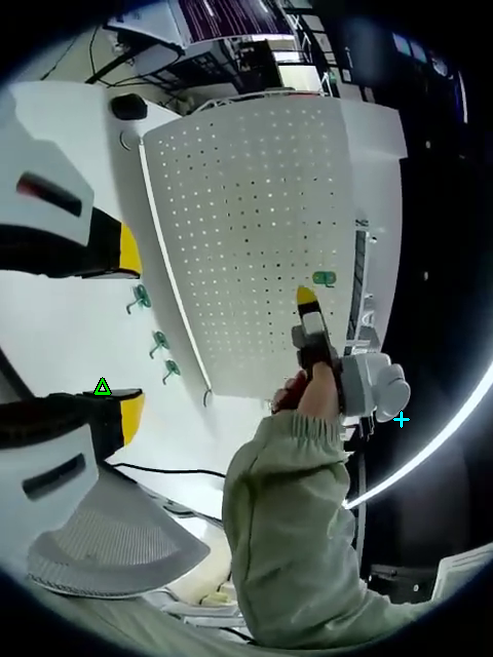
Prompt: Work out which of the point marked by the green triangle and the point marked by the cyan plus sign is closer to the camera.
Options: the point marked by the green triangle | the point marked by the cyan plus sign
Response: the point marked by the green triangle

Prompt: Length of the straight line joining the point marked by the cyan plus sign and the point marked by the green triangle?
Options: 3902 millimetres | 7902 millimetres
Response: 3902 millimetres

